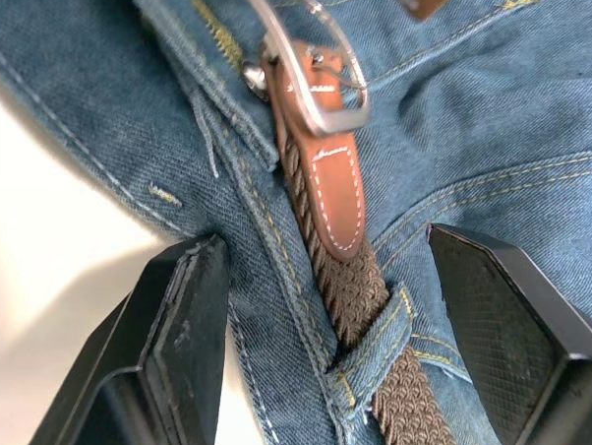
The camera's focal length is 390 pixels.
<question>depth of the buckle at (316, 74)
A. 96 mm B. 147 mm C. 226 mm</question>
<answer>A</answer>
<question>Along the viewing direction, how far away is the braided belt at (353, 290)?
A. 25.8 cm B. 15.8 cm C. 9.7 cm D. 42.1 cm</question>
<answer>C</answer>
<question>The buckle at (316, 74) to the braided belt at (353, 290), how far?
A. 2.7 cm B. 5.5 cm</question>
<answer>B</answer>
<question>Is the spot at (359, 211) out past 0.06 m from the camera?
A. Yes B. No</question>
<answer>A</answer>
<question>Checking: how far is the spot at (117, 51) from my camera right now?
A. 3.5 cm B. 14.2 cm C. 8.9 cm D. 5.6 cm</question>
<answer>C</answer>
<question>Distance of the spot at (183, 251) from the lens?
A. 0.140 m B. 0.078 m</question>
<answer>B</answer>
